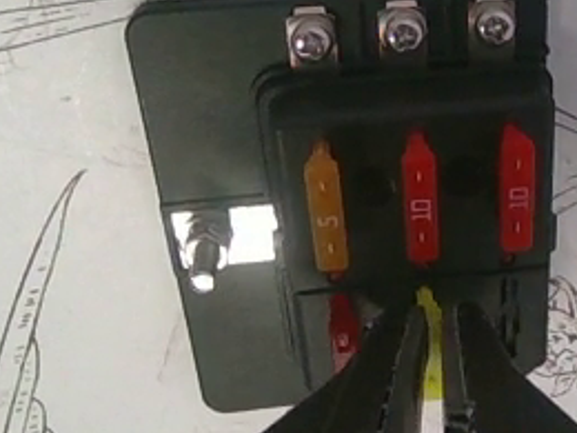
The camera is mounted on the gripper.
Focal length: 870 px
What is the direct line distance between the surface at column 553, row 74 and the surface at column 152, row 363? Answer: About 10.0 centimetres.
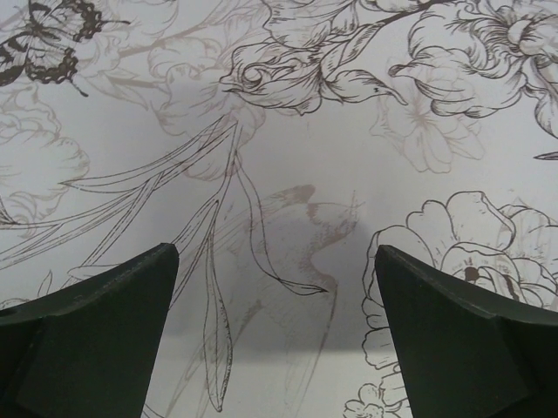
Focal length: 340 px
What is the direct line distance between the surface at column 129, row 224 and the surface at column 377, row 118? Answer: About 13.3 centimetres.
